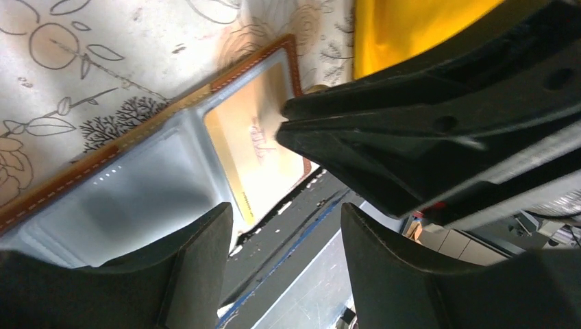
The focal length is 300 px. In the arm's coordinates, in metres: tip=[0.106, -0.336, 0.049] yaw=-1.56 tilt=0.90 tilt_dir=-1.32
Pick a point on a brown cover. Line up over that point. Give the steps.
Brown cover: at (43, 195)
Spot straight below the gripper: (244, 178)
Offset right in the image ≈ -0.078 m
Offset up in the image ≈ 0.041 m (as if seen from straight overhead; perspective puts the point's pixel below the landing spot)
Image right, in the arm's axes = (cos(yaw), sin(yaw)) = (cos(-1.56), sin(-1.56)) = (0.011, -1.000)
Image up, in the arm's axes = (-sin(yaw), cos(yaw)) = (1.000, 0.011)
Move = offset right × image right + offset up × image up = -0.078 × (0.011, -1.000) + 0.041 × (1.000, 0.011) = (0.040, 0.078) m
Target = tip + move = (0.106, -0.336) + (0.040, 0.078) = (0.146, -0.258) m
Distance to move = √(0.040² + 0.078²) = 0.088 m
Lined up before the move (within 0.02 m)? 0.088 ≥ 0.02, so no
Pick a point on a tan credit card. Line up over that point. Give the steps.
Tan credit card: at (265, 168)
Spot straight below the gripper: (244, 178)
Offset right in the image ≈ 0.018 m
Offset up in the image ≈ -0.004 m
Image right, in the arm's axes = (cos(yaw), sin(yaw)) = (cos(-1.56), sin(-1.56)) = (0.011, -1.000)
Image up, in the arm's axes = (-sin(yaw), cos(yaw)) = (1.000, 0.011)
Move = offset right × image right + offset up × image up = 0.018 × (0.011, -1.000) + (-0.004) × (1.000, 0.011) = (-0.004, -0.018) m
Target = tip + move = (0.106, -0.336) + (-0.004, -0.018) = (0.102, -0.354) m
Distance to move = √((-0.004)² + (-0.018)²) = 0.018 m
Lined up before the move (within 0.02 m)? 0.018 < 0.02, so yes
